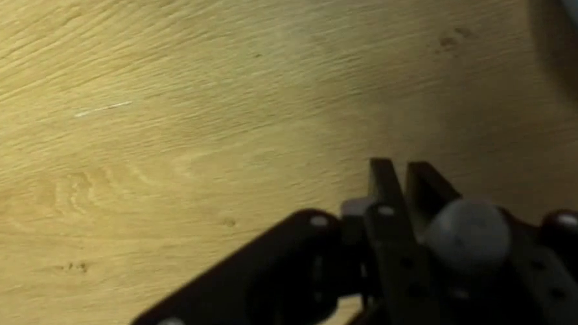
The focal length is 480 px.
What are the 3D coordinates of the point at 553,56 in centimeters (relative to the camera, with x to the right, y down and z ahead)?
(14.7, -5.9, 25.7)

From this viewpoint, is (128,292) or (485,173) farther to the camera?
(128,292)

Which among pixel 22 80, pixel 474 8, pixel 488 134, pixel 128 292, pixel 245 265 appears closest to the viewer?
pixel 245 265

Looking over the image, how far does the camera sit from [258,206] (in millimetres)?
323

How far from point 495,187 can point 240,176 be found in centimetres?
16.2

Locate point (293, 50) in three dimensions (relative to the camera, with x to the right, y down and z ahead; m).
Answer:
(0.003, -0.067, 0.281)

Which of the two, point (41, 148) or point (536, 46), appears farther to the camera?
point (41, 148)

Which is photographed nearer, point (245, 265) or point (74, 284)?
point (245, 265)

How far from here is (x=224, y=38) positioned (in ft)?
0.938

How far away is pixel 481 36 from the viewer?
259 mm

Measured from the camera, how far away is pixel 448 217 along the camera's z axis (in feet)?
0.392

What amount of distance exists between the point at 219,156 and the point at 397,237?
0.703ft

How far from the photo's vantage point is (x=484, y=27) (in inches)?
10.14

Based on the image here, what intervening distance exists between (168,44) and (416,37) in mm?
149

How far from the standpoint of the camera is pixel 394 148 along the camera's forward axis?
0.958ft

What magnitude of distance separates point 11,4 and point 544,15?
1.040 ft

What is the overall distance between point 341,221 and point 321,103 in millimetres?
167

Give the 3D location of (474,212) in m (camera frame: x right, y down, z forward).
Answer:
(0.047, 0.013, 0.119)

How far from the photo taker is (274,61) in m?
0.285

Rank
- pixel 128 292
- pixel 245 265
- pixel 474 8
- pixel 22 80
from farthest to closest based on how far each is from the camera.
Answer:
1. pixel 128 292
2. pixel 22 80
3. pixel 474 8
4. pixel 245 265

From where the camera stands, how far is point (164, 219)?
340mm

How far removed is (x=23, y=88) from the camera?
1.056 ft

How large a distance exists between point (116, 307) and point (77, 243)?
5.9cm
